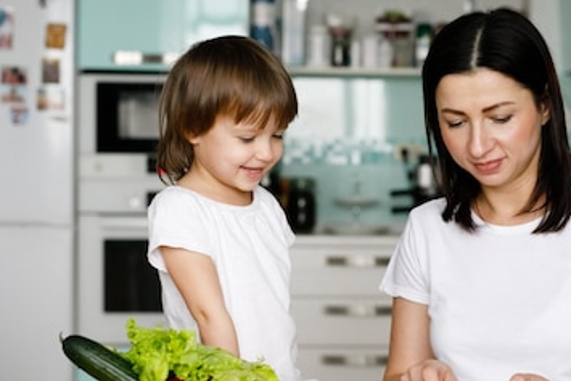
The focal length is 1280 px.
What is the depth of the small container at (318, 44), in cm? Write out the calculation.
Opposite edges: (318, 24), (318, 68)
Real size ≈ 16.6 cm
Size in the image = 68 − 24 = 44 px
Depth = focal length × real size / size in the image = 1280 × 16.6 / 44 = 482.9 cm
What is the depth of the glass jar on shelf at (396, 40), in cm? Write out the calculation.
Opposite edges: (394, 9), (395, 67)
Real size ≈ 22.2 cm
Size in the image = √((395 − 394)² + (67 − 9)²) = 58 px
Depth = focal length × real size / size in the image = 1280 × 22.2 / 58 = 489.9 cm
